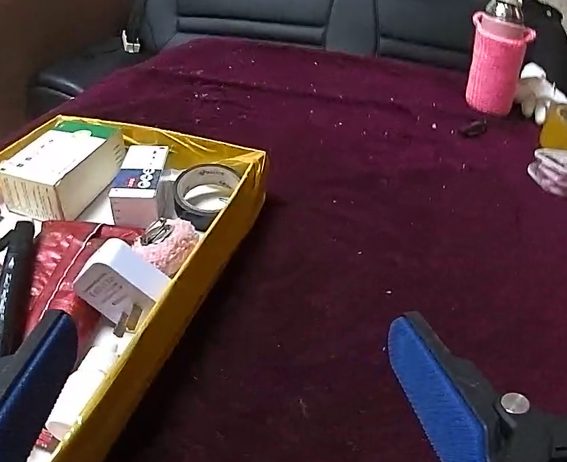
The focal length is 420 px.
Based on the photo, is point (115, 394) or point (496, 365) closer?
point (115, 394)

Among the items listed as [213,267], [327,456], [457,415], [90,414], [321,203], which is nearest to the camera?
[457,415]

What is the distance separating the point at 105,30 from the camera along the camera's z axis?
1.515 m

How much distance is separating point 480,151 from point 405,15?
1.149 meters

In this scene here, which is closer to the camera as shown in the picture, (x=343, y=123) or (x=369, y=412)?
(x=369, y=412)

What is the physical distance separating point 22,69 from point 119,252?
54.99 inches

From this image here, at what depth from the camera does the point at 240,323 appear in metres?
0.249

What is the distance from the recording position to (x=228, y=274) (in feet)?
0.918

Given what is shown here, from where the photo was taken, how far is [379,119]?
504 millimetres

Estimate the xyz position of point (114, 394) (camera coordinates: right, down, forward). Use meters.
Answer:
(-0.073, 0.075, 0.166)

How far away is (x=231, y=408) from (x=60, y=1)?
1580 millimetres

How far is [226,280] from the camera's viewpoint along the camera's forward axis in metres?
0.275

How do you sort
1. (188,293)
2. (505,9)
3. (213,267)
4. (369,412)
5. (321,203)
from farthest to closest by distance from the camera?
1. (505,9)
2. (321,203)
3. (213,267)
4. (188,293)
5. (369,412)

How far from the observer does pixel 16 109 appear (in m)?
1.220

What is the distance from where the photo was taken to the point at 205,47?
720mm

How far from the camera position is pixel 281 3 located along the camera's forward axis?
141.8 centimetres

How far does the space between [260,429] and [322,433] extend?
3.2 centimetres

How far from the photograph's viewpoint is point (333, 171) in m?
0.397

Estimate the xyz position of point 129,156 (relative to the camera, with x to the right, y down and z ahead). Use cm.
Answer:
(-12.5, -6.0, 32.0)

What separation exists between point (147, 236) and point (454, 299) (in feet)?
0.700

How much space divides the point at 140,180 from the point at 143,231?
0.042m

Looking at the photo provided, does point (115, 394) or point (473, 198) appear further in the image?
point (473, 198)

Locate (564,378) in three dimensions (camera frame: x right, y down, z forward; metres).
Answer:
(0.191, 0.101, 0.220)
